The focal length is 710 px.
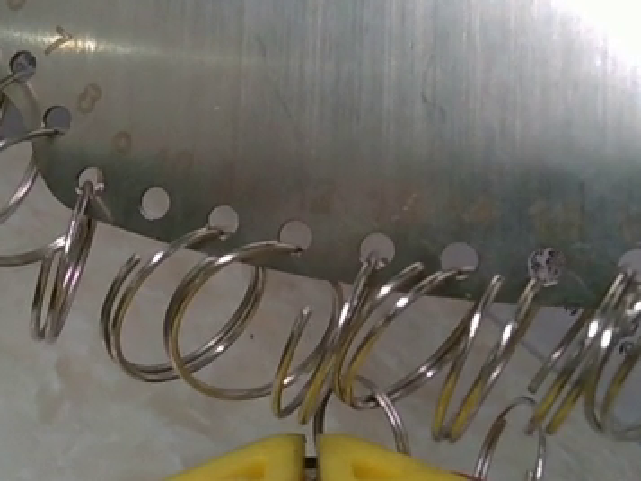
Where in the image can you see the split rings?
(184,313)

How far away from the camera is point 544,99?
83 mm

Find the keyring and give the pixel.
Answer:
(354, 349)

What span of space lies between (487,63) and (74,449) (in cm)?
35.2

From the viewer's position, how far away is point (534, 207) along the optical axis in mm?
84

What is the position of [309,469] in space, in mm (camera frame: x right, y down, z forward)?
(-1, 26, 82)

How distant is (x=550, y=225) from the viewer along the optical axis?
0.276 ft

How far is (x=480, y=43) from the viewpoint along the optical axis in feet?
0.28

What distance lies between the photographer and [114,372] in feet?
1.42

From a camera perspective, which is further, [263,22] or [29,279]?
[29,279]

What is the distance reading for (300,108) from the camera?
0.291 ft

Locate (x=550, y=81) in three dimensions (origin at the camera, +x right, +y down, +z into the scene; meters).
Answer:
(0.027, -0.019, 0.083)

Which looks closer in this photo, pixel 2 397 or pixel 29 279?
pixel 2 397

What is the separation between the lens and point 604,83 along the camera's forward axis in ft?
0.27

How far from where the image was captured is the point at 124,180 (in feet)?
0.30

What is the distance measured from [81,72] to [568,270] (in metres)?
0.07

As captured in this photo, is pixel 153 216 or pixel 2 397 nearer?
pixel 153 216

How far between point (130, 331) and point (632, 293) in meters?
0.42

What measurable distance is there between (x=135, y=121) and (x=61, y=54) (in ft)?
0.04
